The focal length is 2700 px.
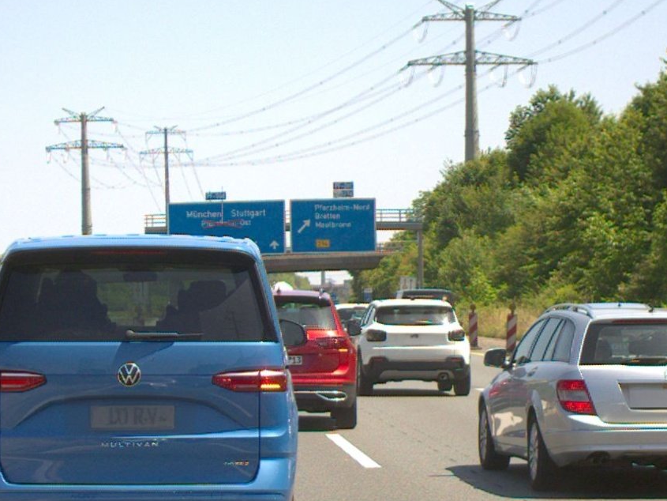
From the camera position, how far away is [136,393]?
1475cm

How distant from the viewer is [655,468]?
68.4ft

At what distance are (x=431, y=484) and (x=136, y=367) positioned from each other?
7.71 metres

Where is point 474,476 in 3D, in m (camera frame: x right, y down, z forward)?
(1.19, 1.90, 22.87)

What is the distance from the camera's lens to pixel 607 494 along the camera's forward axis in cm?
2086

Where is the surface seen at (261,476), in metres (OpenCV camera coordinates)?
(-0.39, 1.23, 14.79)

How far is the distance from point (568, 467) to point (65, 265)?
22.7 ft

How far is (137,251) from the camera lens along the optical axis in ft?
48.5

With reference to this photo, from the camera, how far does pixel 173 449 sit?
14.8 metres

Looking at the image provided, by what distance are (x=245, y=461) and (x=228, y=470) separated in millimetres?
107

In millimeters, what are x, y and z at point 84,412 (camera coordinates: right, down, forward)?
(-1365, 882, 14772)

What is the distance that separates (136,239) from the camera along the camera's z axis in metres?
15.4

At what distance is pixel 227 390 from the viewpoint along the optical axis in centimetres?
1480

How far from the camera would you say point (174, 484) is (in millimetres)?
14769

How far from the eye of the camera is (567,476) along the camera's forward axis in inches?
825
